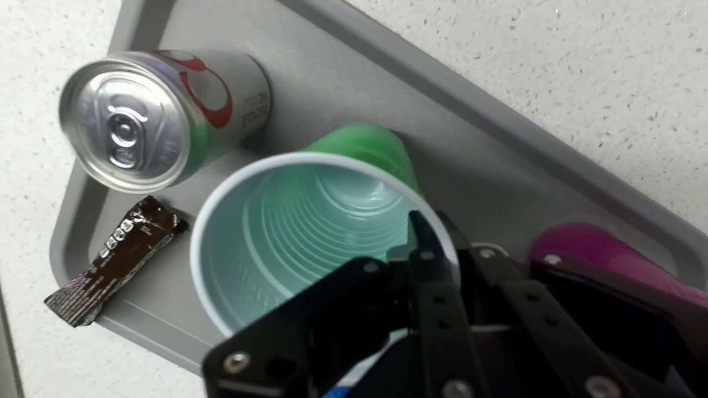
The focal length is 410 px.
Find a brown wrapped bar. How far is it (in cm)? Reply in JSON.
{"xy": [116, 260], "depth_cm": 28.1}
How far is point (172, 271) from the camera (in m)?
0.317
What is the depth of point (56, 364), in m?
0.374
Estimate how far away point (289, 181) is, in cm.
21.2
